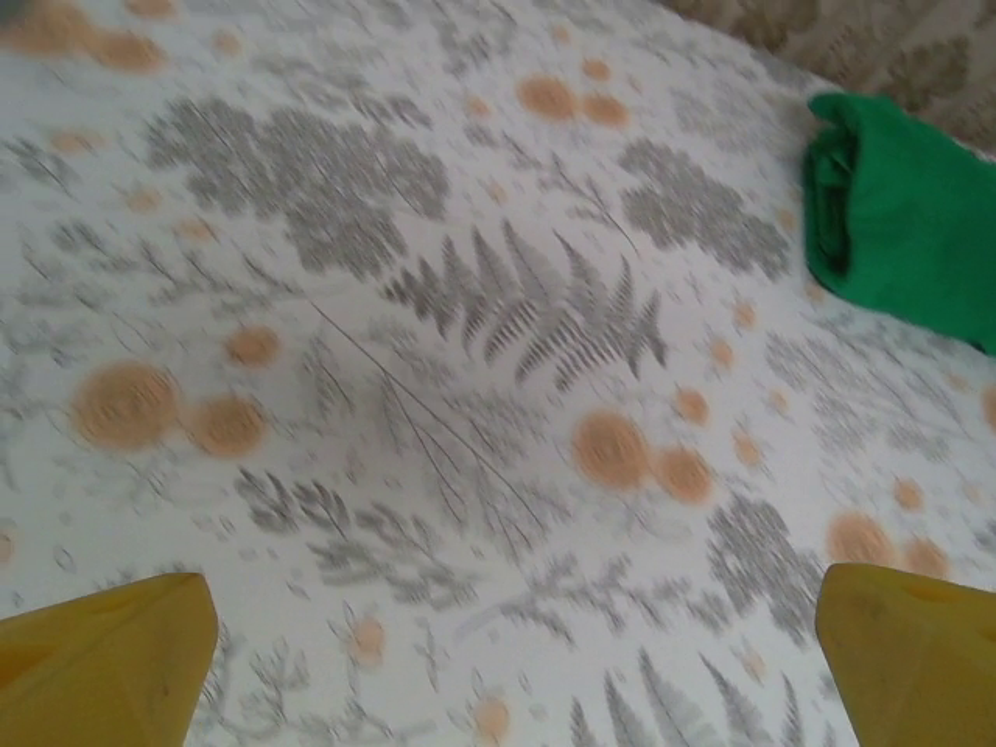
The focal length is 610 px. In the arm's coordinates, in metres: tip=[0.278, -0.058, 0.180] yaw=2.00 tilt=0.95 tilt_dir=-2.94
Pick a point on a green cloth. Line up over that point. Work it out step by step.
Green cloth: at (900, 201)
Where the gripper would land: (386, 647)
Gap right in the image ≈ 0.278 m
Gap up in the image ≈ 0.241 m
Image right, in the arm's axes = (cos(yaw), sin(yaw)) = (cos(2.00), sin(2.00)) = (-0.416, 0.909)
Image up, in the arm's axes = (-sin(yaw), cos(yaw)) = (-0.909, -0.416)
Move = gap right × image right + gap up × image up = 0.278 × (-0.416, 0.909) + 0.241 × (-0.909, -0.416) = (-0.335, 0.152) m
Target = tip + move = (0.278, -0.058) + (-0.335, 0.152) = (-0.057, 0.094) m
Distance to move = √((-0.335)² + 0.152²) = 0.368 m
Lined up before the move (within 0.02 m)? 0.368 ≥ 0.02, so no
